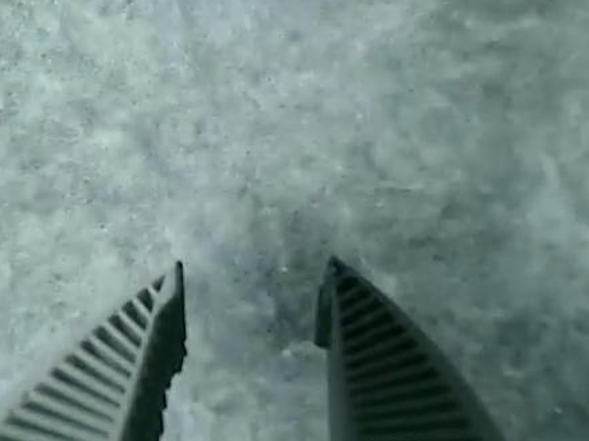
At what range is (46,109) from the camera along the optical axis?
0.164 meters

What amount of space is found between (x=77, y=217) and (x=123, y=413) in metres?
0.082

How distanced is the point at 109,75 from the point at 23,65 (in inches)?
1.07

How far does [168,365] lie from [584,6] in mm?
123

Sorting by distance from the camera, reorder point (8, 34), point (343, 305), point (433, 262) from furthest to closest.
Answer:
point (8, 34) > point (433, 262) > point (343, 305)

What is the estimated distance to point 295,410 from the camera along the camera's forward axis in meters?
0.140

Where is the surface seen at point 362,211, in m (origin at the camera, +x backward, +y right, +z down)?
(-0.146, 0.016, -0.002)

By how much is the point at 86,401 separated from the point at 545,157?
11.0 cm

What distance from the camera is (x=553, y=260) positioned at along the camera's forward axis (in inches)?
5.44

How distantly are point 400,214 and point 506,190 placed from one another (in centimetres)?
2.4

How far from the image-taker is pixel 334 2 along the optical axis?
0.156 metres

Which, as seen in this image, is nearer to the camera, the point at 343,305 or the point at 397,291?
the point at 343,305

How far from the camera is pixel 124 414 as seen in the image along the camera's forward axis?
8.7 centimetres

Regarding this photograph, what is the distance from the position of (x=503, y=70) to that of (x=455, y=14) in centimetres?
1.8

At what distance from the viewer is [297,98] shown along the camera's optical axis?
153 millimetres

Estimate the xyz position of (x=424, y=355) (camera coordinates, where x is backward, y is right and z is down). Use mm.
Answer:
(-103, 21, 22)

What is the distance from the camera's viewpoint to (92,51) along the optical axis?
0.540 ft

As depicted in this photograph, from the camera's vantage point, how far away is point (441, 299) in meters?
0.140

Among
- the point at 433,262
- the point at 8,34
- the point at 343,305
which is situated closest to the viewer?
the point at 343,305

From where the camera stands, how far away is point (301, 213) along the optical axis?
0.148 meters

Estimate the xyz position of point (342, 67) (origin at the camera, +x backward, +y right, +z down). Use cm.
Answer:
(-15.3, 1.2, -3.8)

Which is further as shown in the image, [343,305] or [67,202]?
[67,202]

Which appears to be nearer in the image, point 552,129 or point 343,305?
point 343,305
